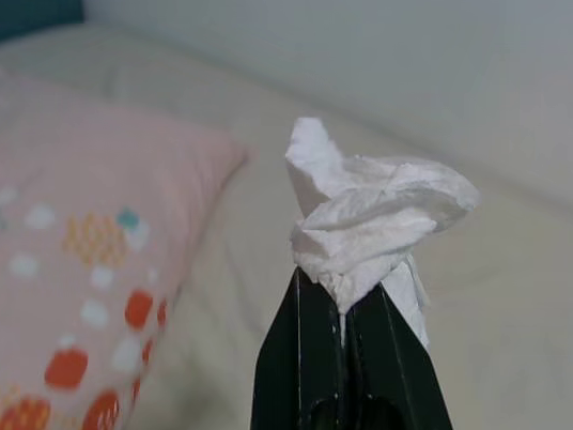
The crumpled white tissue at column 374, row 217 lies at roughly 9 cm from the camera.
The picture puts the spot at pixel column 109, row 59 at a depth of 86 cm.
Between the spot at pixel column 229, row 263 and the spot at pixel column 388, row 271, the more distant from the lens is the spot at pixel column 229, row 263.
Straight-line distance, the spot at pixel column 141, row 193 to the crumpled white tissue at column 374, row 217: 40 cm.
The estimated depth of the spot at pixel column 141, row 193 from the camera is 45 cm.
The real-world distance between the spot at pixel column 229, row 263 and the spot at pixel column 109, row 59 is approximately 56 cm.
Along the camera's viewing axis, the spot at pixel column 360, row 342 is 7 cm out.
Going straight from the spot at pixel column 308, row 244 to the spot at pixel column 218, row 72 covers 87 cm.
